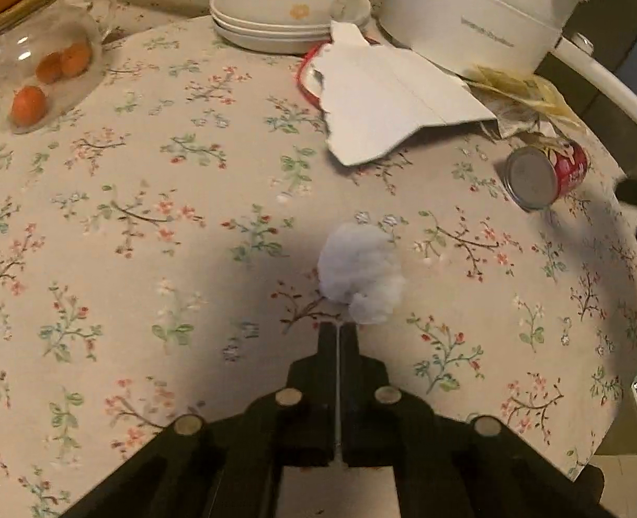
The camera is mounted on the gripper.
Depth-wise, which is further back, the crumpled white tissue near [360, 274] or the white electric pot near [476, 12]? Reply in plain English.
Comparing the white electric pot near [476, 12] and the crumpled white tissue near [360, 274], the more distant object is the white electric pot.
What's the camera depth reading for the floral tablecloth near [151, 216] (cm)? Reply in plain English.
In this image, the depth of the floral tablecloth near [151, 216] is roughly 17.2 centimeters.
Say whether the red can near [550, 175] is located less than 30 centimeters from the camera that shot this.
yes
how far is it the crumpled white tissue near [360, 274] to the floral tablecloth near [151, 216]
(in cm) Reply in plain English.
The direct distance between the crumpled white tissue near [360, 274] and the floral tablecloth near [151, 216] works out to 12.5 centimeters.
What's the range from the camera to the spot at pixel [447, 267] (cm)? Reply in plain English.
The spot at pixel [447, 267] appears at a camera distance of 18.3 centimeters.
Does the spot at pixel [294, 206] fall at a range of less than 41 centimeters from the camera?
yes
